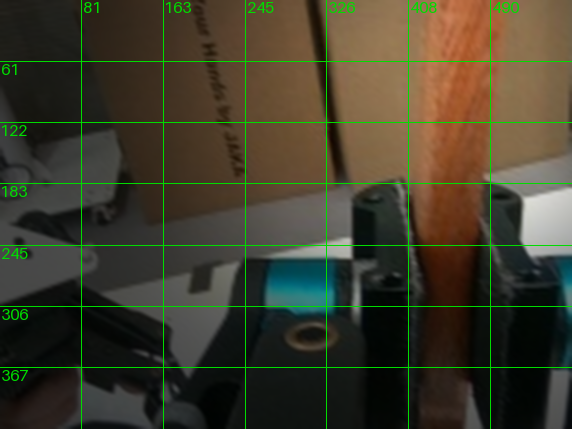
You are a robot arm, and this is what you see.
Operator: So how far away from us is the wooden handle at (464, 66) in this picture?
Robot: Approximately 7.8 cm.
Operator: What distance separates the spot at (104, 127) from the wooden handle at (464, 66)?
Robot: I'd say 291.1 cm.
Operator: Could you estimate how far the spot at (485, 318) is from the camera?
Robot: Depth: 8.6 cm.
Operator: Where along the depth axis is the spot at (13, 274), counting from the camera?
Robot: About 28.9 cm from the camera.
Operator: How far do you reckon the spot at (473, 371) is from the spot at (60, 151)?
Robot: Best guess: 279.1 cm.
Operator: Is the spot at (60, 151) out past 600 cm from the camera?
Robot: No.
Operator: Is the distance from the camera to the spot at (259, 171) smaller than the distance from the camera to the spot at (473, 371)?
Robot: No.
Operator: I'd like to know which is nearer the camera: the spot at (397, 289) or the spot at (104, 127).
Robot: Closer: the spot at (397, 289)
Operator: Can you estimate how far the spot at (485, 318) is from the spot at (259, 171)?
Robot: About 200.8 cm.
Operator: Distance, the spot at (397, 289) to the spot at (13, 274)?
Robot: Somewhere around 25.0 cm.
